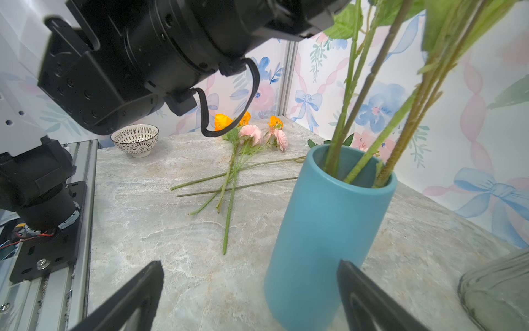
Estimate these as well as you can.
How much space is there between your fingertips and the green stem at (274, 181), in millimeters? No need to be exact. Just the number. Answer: 388
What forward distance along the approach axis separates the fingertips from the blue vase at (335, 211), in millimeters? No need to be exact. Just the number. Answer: 49
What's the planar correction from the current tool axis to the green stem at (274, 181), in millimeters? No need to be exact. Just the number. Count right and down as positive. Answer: 66, 161
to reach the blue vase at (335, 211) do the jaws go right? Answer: yes
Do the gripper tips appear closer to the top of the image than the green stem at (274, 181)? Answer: no
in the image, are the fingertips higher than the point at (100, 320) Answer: yes
